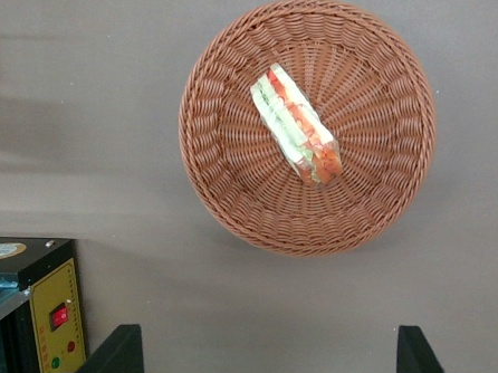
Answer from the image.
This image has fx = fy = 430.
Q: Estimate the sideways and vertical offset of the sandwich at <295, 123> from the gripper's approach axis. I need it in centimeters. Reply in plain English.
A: Aligning the claw with the sandwich at <295, 123> in the gripper's frame takes 0.3 centimeters to the right and 7.6 centimeters up.
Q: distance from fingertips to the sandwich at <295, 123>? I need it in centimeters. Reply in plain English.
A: The sandwich at <295, 123> sits 30.4 centimeters from the gripper's fingertips.
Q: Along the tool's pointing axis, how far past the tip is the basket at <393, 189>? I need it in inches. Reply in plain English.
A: The forward distance from the fingertips along the approach axis to the basket at <393, 189> is 14.4 inches.
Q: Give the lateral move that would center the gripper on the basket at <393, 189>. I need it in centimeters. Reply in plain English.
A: The left-right offset of the basket at <393, 189> with respect to the end effector is 12.1 centimeters to the right.
